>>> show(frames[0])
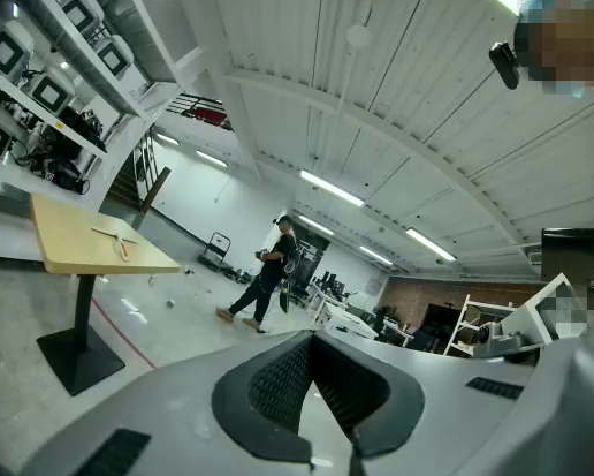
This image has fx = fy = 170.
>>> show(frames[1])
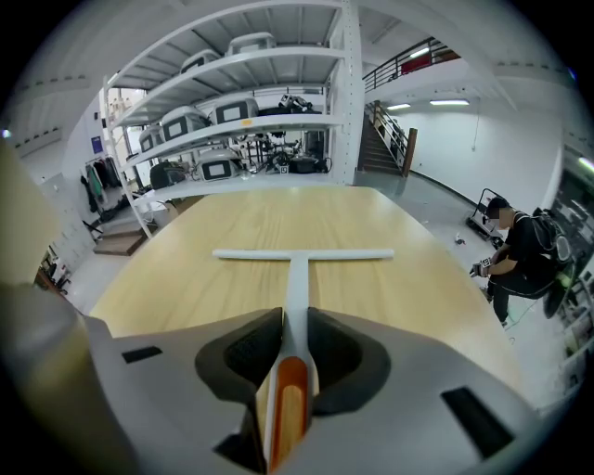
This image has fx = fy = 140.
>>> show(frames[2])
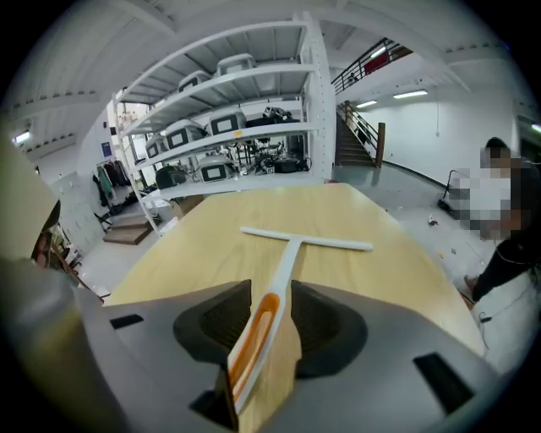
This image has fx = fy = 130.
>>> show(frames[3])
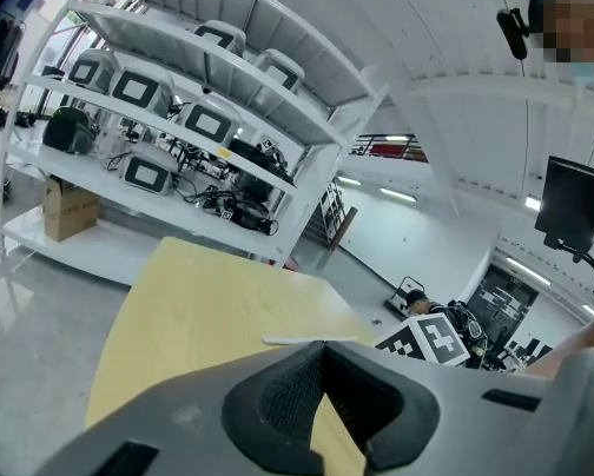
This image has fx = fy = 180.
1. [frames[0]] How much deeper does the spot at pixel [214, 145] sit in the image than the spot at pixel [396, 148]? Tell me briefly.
My estimate is 2.62 meters.
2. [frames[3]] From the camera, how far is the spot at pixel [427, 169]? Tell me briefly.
The camera is 3.05 meters from the spot at pixel [427, 169].
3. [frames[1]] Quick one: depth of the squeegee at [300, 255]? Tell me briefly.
It's about 0.17 meters away.
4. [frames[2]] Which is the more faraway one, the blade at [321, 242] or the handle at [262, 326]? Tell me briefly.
The blade is more distant.
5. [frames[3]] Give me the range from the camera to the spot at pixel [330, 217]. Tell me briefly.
The spot at pixel [330, 217] sits about 5.07 meters away.
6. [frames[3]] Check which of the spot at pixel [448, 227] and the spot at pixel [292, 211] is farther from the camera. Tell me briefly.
Farther: the spot at pixel [448, 227]
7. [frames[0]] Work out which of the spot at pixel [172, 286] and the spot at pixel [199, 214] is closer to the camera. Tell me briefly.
The spot at pixel [172, 286] is in front.
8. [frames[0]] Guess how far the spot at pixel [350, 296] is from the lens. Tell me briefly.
Somewhere near 4.08 meters.
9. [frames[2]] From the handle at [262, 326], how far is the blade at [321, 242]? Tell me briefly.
They're about 0.15 meters apart.
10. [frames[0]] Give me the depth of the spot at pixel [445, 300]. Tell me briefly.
Its depth is about 3.34 meters.
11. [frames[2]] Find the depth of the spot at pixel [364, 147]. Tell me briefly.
That's 3.13 meters.
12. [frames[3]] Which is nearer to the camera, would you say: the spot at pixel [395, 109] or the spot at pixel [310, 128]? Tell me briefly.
The spot at pixel [310, 128] is the nearer one.
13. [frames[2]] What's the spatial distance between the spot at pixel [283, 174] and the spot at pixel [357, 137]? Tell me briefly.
approx 4.23 meters
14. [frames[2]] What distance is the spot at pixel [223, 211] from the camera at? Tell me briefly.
0.38 meters, roughly.
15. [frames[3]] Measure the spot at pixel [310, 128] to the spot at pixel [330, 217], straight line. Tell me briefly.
4.07 meters or so.
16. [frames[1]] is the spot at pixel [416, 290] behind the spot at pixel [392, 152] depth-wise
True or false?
false
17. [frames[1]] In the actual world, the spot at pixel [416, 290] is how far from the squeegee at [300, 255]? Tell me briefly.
They're about 0.14 meters apart.
